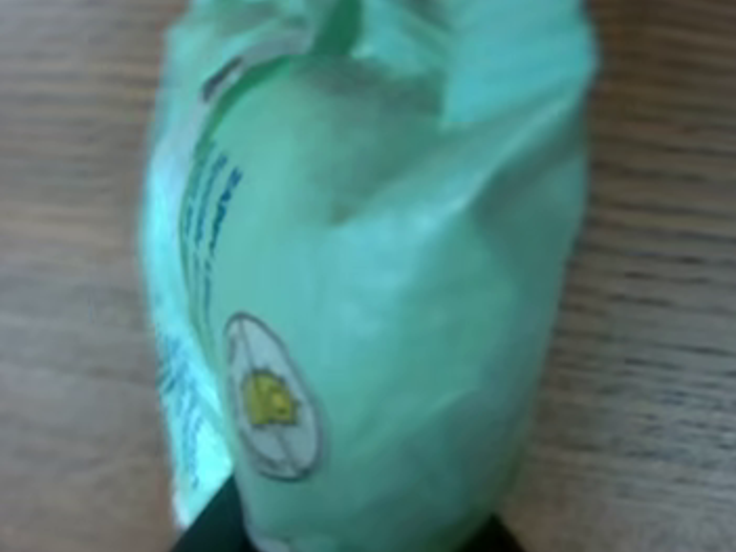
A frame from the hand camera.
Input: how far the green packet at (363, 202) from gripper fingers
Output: 2.0 in
